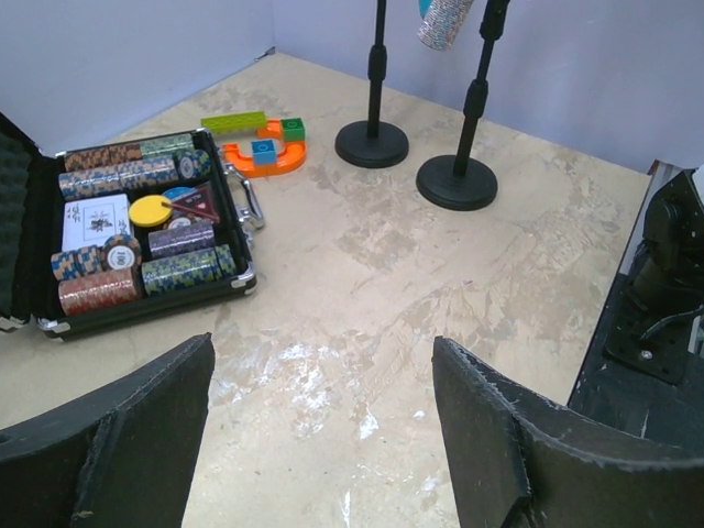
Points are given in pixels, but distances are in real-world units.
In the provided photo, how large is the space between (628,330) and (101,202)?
23.83 inches

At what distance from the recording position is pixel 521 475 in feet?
0.249

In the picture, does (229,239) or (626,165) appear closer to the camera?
(229,239)

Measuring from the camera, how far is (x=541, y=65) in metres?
0.711

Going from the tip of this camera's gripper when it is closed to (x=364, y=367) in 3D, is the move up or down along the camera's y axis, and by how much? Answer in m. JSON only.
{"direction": "down", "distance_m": 0.074}

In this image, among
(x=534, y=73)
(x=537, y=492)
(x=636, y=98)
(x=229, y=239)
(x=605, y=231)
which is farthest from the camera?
(x=534, y=73)

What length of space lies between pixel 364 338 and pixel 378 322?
2.5 centimetres

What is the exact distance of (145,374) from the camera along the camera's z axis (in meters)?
0.106

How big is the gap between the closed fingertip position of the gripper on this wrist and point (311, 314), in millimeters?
350

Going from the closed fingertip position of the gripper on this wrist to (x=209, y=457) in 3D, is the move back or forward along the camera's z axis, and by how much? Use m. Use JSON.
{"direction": "forward", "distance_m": 0.241}

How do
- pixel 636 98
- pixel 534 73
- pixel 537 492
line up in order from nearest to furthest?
pixel 537 492 < pixel 636 98 < pixel 534 73

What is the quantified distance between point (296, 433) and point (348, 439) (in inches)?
1.76

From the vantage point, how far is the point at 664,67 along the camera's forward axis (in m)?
0.628

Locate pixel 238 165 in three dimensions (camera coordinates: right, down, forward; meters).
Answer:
(-0.157, -0.135, 0.651)

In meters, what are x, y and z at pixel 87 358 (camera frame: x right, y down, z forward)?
(-0.255, 0.090, 0.448)

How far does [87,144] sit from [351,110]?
1.366 ft

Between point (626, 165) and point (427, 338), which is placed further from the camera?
point (626, 165)

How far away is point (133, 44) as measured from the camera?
0.714 m

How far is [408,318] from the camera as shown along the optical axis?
496mm

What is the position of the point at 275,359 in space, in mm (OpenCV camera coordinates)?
(-74, 92, 456)

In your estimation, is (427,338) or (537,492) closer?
(537,492)

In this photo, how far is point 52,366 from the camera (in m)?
0.440

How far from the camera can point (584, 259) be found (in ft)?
1.859

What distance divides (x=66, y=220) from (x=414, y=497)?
0.476 metres

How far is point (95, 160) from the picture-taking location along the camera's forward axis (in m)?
0.596

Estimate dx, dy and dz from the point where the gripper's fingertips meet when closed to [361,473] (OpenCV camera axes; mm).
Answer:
(17, 146, 237)

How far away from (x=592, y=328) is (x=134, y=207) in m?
0.535
